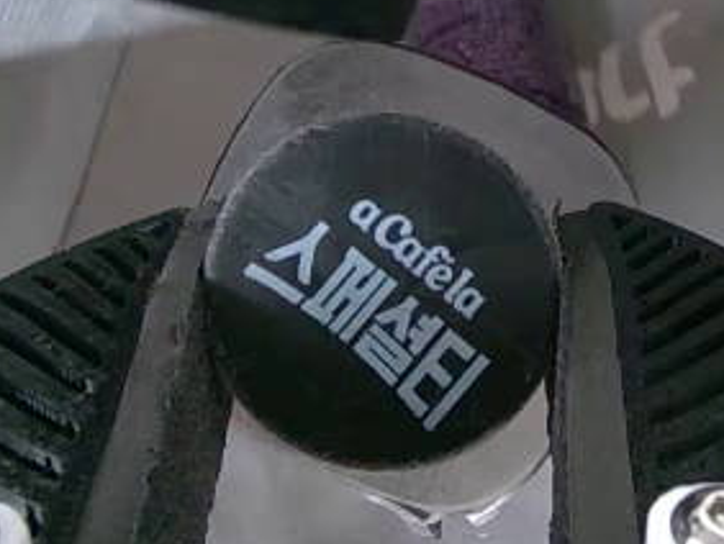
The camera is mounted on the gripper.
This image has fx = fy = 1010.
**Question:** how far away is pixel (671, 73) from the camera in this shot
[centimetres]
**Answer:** About 31.8 centimetres from the camera.

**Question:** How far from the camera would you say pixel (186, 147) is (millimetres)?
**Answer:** Roughly 323 millimetres.

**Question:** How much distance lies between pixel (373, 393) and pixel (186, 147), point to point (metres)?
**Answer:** Somewhere around 0.229 metres.

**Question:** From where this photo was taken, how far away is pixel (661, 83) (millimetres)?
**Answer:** Maybe 319 millimetres.

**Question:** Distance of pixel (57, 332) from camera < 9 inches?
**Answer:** Yep.

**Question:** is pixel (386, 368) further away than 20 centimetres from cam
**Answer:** Nope.

